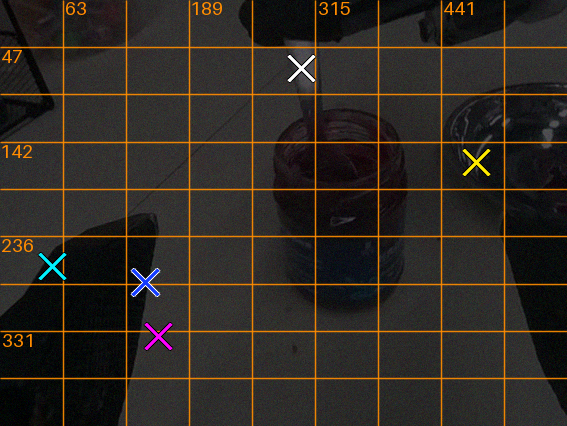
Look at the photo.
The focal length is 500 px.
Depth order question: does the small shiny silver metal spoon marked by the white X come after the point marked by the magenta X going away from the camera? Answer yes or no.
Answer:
no
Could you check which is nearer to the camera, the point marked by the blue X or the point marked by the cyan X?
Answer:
the point marked by the cyan X
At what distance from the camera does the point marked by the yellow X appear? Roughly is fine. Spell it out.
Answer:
twenty-nine centimetres
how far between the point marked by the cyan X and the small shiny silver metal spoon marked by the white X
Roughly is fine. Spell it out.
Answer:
fourteen centimetres
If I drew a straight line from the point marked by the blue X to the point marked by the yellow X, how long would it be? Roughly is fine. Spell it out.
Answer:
twenty-four centimetres
